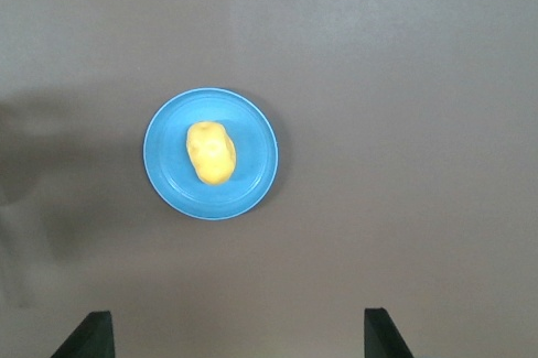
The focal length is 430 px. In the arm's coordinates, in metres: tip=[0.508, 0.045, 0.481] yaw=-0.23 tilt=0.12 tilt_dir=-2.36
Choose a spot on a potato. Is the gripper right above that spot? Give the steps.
Potato: at (210, 152)
Going straight down, the gripper lands at: (277, 131)
Gap right in the image ≈ -0.088 m
Gap up in the image ≈ -0.019 m
Image right, in the arm's axes = (cos(yaw), sin(yaw)) = (cos(-0.23), sin(-0.23)) = (0.974, -0.228)
Image up, in the arm's axes = (-sin(yaw), cos(yaw)) = (0.228, 0.974)
Move = gap right * image right + gap up * image up = -0.088 * (0.974, -0.228) + (-0.019) * (0.228, 0.974) = (-0.090, 0.002) m
Goal = tip + move = (0.508, 0.045) + (-0.090, 0.002) = (0.418, 0.047) m
Length of the move = sqrt((-0.090)^2 + 0.002^2) = 0.090 m
Lined up (within 0.02 m)? 0.090 >= 0.02, so no
